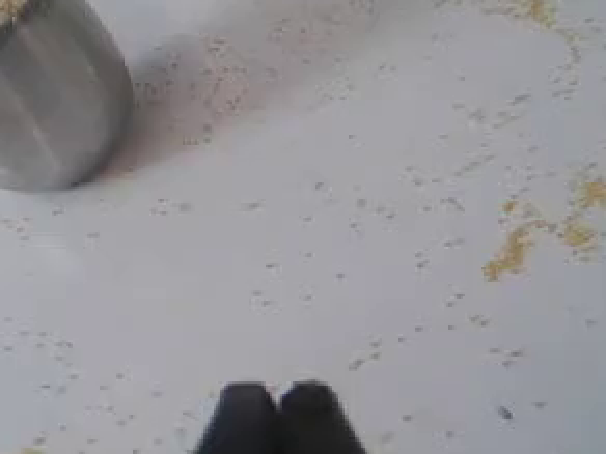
From the lens, the point at (366, 370) is about 0.289 m away.
The camera is separated from the small rounded steel cup seen at (7, 77) by 0.339 m.
From where the picture was taken, the point at (127, 334) is about 0.329 m away.
